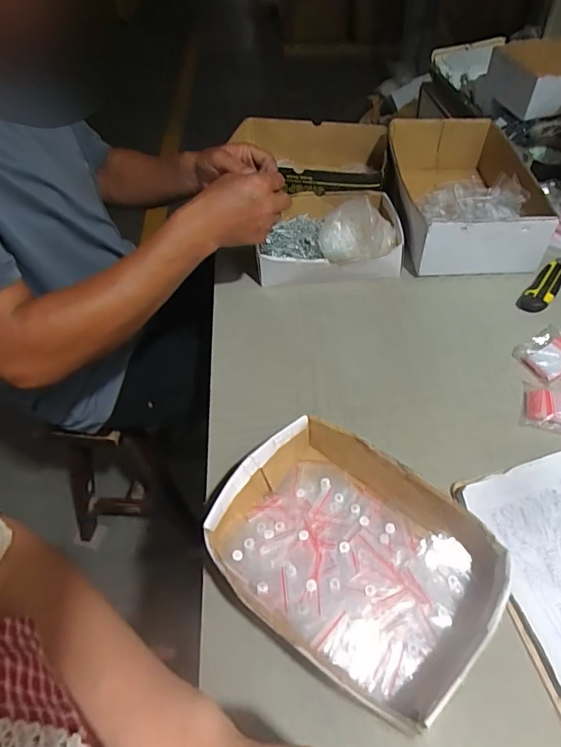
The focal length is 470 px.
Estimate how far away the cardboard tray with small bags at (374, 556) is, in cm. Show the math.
Endpoints: (234, 466), (479, 656)
Actual size ≈ 28.9 cm
Size in the image = sqrt((479 - 234)^2 + (656 - 466)^2) = 310 px
Distance = focal length * actual size / size in the image = 470 * 28.9 / 310 = 43.8 cm
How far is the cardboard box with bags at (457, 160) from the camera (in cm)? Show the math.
Endpoints: (399, 211), (554, 211)
Actual size ≈ 26.6 cm
Size in the image = 554 - 399 = 155 px
Distance = focal length * actual size / size in the image = 470 * 26.6 / 155 = 80.7 cm
